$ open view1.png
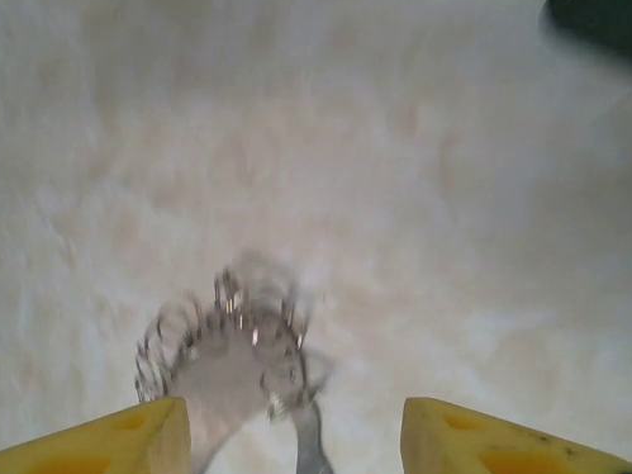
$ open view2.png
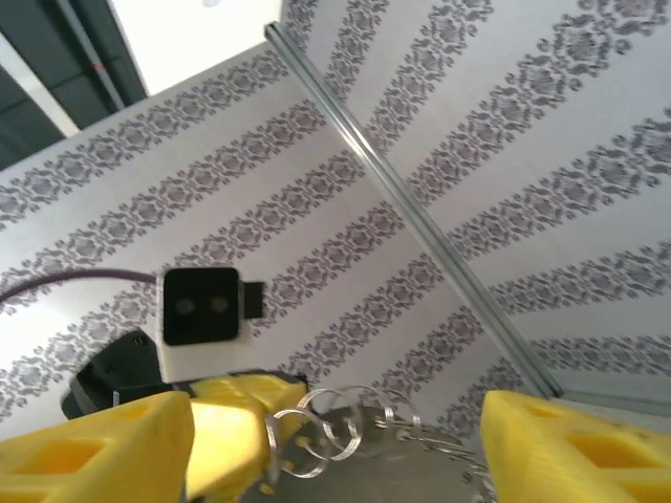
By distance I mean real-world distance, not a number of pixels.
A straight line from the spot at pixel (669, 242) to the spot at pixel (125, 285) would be 79.6 centimeters long.
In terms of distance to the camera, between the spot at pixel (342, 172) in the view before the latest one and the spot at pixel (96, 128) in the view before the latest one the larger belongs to the spot at pixel (96, 128) in the view before the latest one.
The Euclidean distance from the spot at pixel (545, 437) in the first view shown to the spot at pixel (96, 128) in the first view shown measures 34.6 centimeters.
